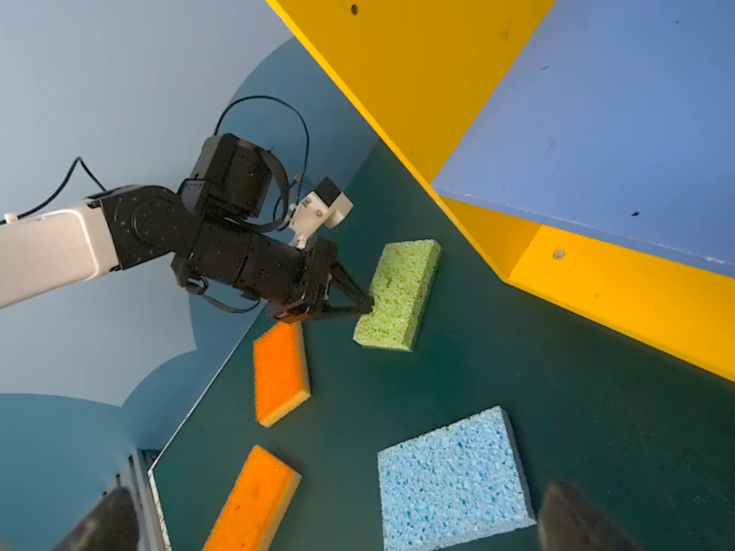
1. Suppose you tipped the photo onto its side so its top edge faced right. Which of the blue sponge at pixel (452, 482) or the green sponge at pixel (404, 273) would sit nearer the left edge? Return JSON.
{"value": "the blue sponge"}
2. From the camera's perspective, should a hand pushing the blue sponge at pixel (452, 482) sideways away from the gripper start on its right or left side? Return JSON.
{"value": "left"}
